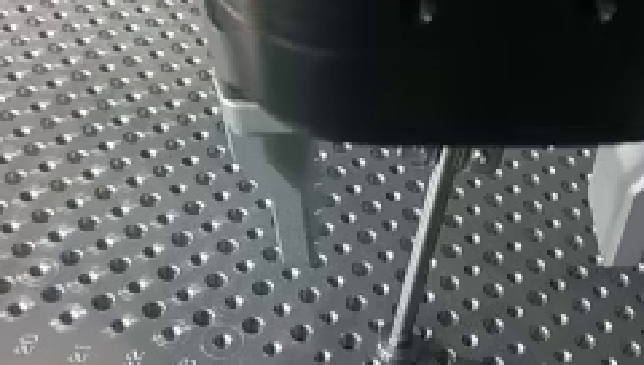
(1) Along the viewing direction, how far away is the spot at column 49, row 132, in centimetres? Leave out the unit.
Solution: 40.7
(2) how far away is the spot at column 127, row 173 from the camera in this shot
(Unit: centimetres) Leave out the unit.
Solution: 39.2
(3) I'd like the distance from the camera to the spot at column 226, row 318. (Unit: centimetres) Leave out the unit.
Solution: 33.4
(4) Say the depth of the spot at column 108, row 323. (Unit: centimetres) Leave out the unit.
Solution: 32.8
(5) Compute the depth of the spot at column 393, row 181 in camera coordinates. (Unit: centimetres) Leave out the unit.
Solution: 40.4
